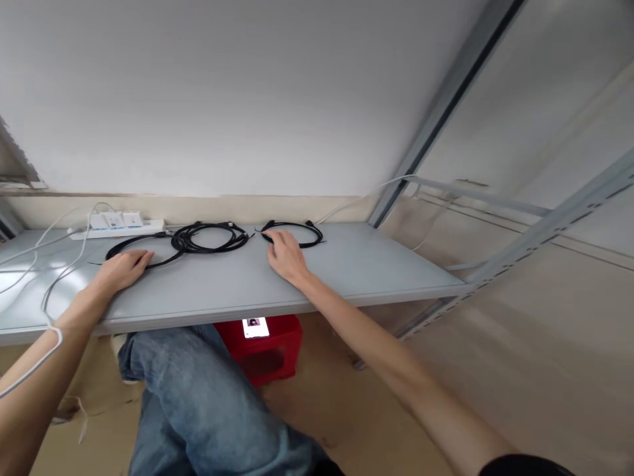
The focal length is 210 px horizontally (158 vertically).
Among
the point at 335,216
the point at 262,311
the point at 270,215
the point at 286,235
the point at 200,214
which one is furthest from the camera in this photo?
the point at 335,216

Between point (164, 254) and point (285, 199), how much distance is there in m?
0.421

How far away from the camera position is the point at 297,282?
41.6 cm

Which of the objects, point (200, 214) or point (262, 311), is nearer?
point (262, 311)

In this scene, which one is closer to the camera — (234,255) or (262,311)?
(262,311)

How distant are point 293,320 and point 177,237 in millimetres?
492

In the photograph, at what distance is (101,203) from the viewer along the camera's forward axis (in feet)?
1.290

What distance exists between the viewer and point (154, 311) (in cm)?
29.0

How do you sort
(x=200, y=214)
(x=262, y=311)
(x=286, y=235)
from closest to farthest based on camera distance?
(x=262, y=311) → (x=286, y=235) → (x=200, y=214)

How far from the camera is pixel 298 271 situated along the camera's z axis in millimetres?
424

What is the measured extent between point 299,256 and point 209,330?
30.9cm

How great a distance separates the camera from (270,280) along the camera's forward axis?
0.429 m

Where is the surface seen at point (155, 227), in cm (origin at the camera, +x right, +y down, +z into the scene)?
(-44.7, -3.9, 49.2)

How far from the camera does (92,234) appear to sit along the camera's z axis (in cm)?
40.8

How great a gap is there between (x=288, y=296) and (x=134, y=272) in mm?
306

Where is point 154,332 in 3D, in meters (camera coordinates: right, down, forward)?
(-0.308, 0.248, 0.338)

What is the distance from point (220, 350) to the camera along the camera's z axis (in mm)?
409

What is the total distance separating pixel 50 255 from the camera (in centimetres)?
33.1

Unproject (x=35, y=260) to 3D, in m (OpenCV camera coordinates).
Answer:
(-0.595, 0.066, 0.299)

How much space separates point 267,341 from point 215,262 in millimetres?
389

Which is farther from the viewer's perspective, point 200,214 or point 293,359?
point 293,359

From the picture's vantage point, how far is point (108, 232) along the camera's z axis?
0.429 metres

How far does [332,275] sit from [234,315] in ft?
0.871
